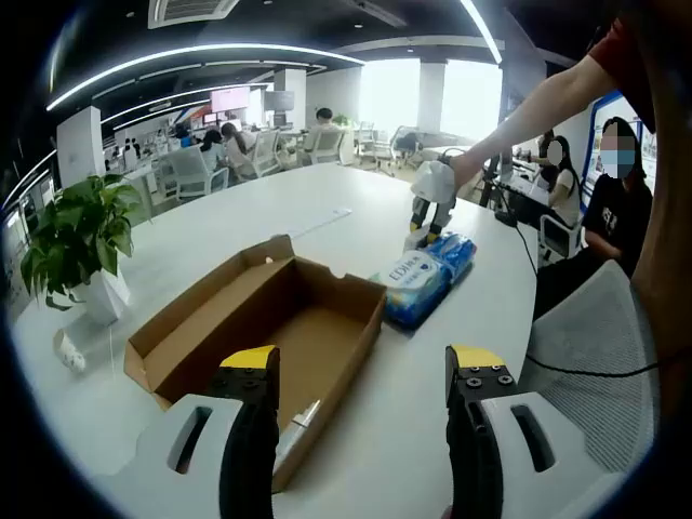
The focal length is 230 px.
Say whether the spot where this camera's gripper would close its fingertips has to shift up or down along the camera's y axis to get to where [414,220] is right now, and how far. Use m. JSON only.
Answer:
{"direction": "up", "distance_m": 0.118}

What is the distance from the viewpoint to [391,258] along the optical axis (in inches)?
19.85

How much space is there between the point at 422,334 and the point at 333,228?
37.2cm

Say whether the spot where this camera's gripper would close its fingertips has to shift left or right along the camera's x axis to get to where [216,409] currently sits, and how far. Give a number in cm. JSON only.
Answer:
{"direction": "left", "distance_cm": 4.3}

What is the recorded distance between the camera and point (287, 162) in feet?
8.711

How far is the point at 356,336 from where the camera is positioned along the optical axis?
325mm

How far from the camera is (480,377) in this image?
7.3 cm

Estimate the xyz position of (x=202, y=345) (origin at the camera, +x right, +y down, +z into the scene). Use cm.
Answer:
(-17.4, 10.8, 20.2)

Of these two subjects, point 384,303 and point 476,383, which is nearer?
point 476,383

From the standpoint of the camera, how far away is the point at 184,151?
162.1 cm

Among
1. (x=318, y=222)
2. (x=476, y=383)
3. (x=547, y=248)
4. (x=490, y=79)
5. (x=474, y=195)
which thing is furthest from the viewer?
(x=490, y=79)

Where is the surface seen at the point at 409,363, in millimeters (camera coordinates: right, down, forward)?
(76, 160, 291)

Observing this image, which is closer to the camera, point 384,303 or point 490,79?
point 384,303

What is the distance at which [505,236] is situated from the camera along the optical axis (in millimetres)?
627

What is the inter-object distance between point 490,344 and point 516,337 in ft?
0.206

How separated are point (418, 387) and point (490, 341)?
0.155 meters

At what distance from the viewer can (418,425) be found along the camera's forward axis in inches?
8.34

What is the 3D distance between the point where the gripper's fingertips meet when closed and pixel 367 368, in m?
0.196

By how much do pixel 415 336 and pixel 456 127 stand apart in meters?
4.680

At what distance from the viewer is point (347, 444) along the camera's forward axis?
0.192 m

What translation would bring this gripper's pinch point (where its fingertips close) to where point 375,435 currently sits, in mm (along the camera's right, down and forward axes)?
(26, 165, 79)

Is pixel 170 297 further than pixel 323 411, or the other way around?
pixel 170 297

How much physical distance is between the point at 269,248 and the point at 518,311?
1.610 ft

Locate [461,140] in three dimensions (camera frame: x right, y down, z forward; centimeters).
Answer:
(207.5, -218.4, 380.1)

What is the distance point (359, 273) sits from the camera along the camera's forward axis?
0.460 m

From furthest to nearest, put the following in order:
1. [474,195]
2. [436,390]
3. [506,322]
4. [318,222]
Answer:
[474,195] → [318,222] → [506,322] → [436,390]

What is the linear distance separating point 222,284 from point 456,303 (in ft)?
1.438
